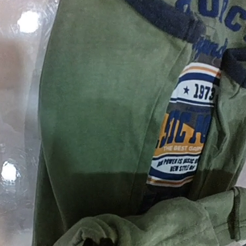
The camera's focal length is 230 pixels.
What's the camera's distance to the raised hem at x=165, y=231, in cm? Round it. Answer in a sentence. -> The depth of the raised hem at x=165, y=231 is 13 centimetres.
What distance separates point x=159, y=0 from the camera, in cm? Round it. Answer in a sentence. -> The range from the camera to point x=159, y=0 is 14 centimetres.
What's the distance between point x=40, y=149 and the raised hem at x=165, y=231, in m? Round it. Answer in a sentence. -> The 3D distance between point x=40, y=149 and the raised hem at x=165, y=231 comes to 0.10 metres.
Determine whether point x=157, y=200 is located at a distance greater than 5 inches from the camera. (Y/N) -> Y
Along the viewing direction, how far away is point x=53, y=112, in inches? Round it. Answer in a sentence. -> The distance between the lens and point x=53, y=112 is 6 inches.
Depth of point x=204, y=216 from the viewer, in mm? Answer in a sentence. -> The z-distance from the camera to point x=204, y=216 is 150 millimetres.
